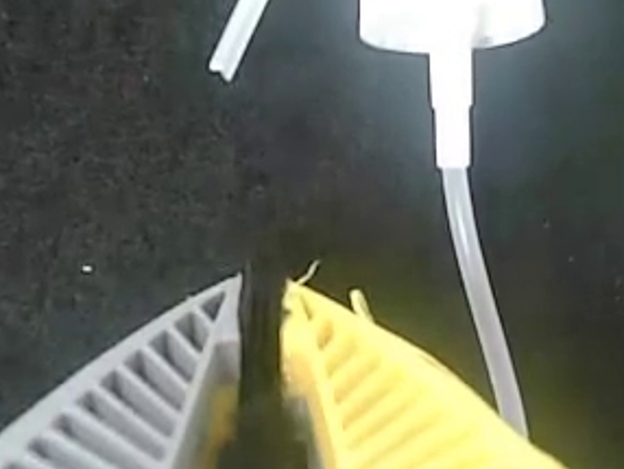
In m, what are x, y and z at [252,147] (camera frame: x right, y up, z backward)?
(-0.008, 0.012, -0.139)

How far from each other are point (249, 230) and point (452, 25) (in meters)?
0.040

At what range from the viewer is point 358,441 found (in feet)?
0.335

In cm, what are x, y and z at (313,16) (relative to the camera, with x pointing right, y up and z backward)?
(0.0, 3.1, -13.8)

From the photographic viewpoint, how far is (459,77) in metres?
0.124

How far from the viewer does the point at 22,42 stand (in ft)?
0.453

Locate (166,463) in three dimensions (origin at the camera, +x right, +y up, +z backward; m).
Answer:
(-0.014, -0.022, -0.097)

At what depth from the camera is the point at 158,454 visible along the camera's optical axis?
99 millimetres

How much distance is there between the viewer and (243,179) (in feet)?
0.454

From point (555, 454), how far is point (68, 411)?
70mm

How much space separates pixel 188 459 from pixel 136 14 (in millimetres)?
65

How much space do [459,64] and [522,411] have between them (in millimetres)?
50

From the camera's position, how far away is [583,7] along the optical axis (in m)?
0.139

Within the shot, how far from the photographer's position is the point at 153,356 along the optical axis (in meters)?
0.112

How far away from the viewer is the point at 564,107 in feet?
0.457

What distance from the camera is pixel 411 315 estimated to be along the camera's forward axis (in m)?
0.138

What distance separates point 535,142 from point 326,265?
3.4cm

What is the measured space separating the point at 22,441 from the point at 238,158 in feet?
0.175
